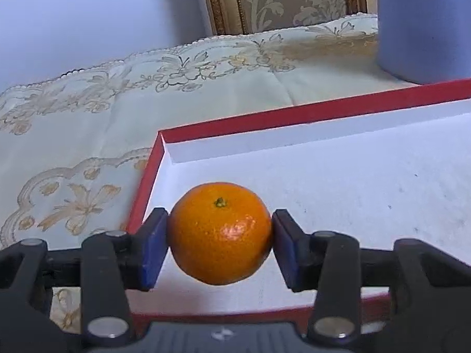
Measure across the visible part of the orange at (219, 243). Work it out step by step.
Actual size: about 3.8 cm
Endpoints: (219, 182), (219, 284)
Size in the image = 284 - 182 = 102 px
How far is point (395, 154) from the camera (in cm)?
29.1
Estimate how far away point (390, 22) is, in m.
0.394
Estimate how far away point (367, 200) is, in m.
0.255
